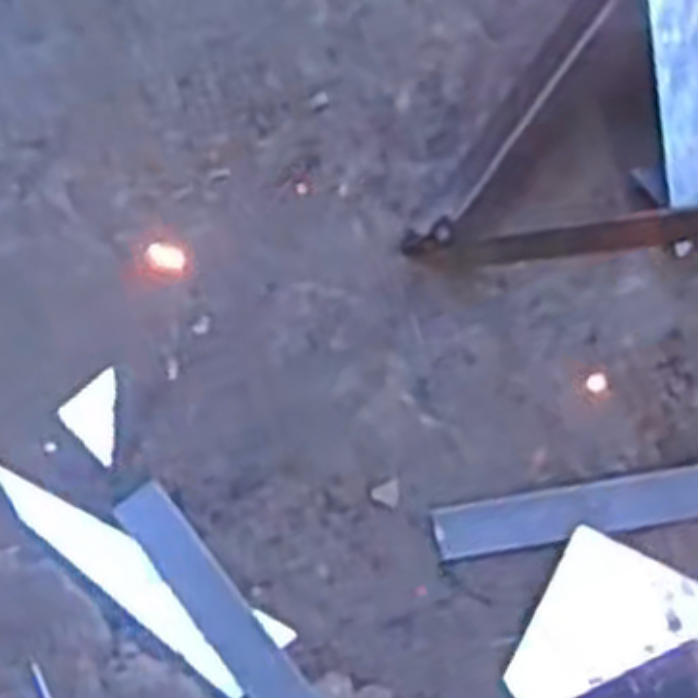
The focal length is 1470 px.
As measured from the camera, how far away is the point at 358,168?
0.74m

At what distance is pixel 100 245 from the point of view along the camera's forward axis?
73.2cm

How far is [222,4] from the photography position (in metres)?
0.78

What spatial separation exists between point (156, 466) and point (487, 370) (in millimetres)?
160

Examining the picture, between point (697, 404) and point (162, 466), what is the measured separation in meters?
0.25

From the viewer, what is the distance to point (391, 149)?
2.433 feet

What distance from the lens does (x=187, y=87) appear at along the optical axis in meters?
0.76

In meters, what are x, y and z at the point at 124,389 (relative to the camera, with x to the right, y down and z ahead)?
(-0.104, 0.019, 0.698)

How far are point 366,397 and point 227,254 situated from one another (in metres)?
0.10

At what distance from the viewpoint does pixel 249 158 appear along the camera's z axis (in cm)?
74.3

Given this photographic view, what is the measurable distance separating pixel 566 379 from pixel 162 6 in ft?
0.95

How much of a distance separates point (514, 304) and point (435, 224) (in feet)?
0.18

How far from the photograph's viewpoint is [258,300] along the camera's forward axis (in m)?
0.71

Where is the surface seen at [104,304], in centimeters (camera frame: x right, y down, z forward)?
(-11.6, -2.1, 71.8)

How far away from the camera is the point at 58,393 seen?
0.70 metres

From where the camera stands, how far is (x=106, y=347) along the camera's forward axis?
2.322 feet

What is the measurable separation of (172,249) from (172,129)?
70 mm

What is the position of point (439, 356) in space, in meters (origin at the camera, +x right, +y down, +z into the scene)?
(0.043, 0.004, 0.696)
